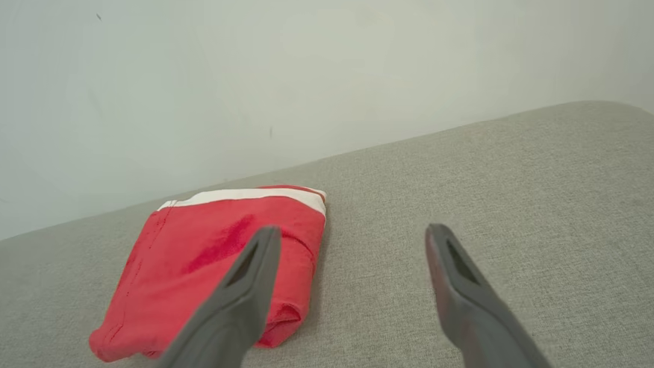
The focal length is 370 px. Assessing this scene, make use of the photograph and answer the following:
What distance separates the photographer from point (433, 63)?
0.598 m

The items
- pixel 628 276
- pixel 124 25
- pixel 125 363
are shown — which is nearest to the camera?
pixel 628 276

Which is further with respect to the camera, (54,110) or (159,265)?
(54,110)

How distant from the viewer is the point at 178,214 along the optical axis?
32.8cm

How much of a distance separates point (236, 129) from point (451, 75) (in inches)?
14.94

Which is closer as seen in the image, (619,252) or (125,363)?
(619,252)

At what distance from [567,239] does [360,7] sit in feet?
1.531

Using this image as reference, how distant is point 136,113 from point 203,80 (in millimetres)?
141

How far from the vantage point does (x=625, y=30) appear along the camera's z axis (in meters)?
0.546

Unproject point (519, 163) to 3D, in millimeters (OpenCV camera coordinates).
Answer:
(187, -21, 341)

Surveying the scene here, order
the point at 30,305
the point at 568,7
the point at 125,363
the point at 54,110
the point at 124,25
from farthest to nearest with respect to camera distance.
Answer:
the point at 54,110
the point at 124,25
the point at 568,7
the point at 30,305
the point at 125,363

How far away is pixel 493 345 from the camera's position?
2.58 inches

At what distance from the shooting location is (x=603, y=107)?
43.9 cm

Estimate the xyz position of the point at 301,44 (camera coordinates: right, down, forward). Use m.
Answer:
(-0.037, -0.217, 0.606)

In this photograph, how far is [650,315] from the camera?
0.179 meters

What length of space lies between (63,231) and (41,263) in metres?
0.088

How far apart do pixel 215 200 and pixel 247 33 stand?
366 millimetres

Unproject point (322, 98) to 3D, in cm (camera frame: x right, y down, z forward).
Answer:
(-0.5, -14.3, 64.0)

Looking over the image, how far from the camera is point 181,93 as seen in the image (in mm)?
657

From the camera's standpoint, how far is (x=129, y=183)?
742 mm

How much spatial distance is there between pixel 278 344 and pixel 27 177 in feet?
2.485

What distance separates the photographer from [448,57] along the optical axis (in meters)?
0.592
